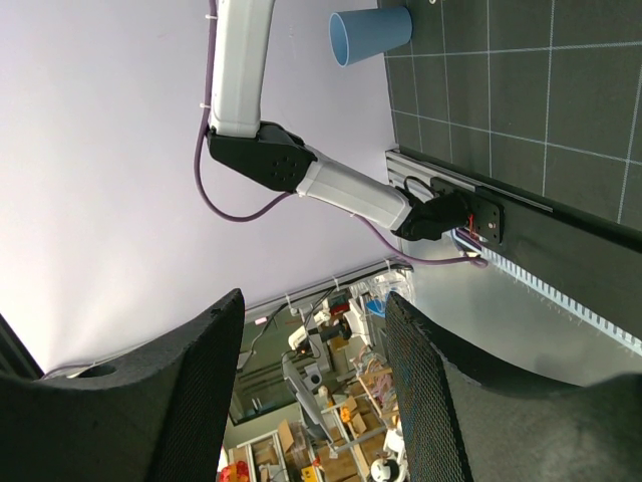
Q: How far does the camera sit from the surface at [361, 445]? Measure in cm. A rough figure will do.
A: 362
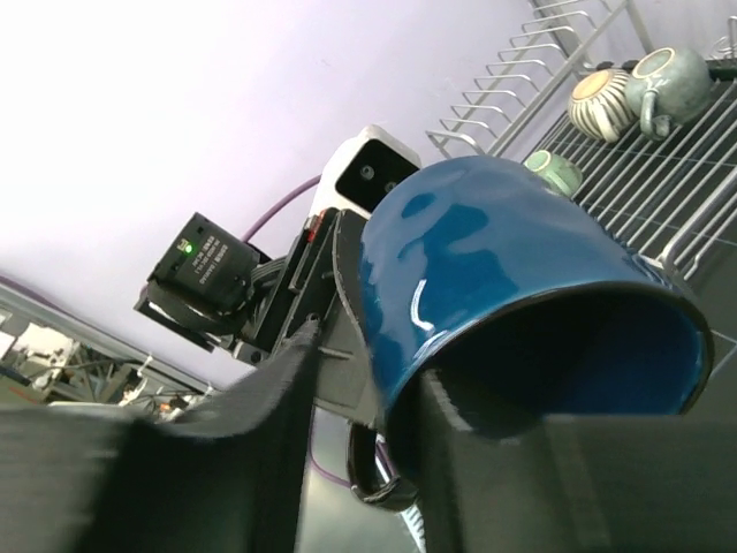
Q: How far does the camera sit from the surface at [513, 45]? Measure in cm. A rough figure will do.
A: 89
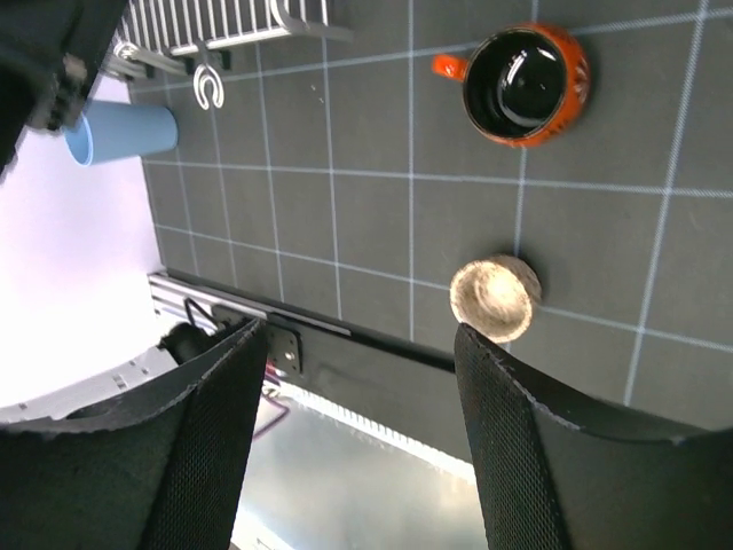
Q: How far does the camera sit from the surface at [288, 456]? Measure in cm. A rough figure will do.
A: 72
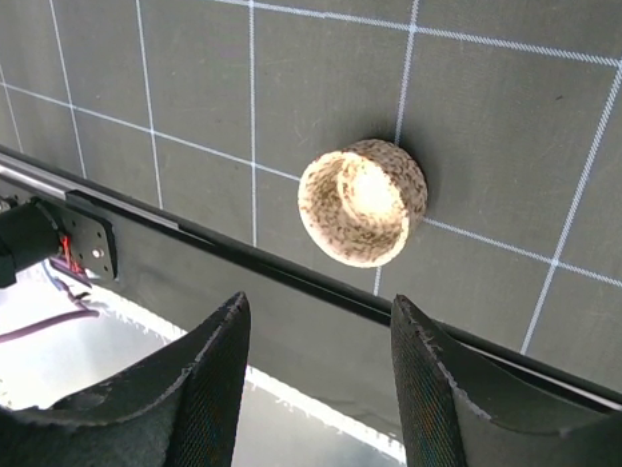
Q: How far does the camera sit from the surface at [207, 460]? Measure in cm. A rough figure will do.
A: 9
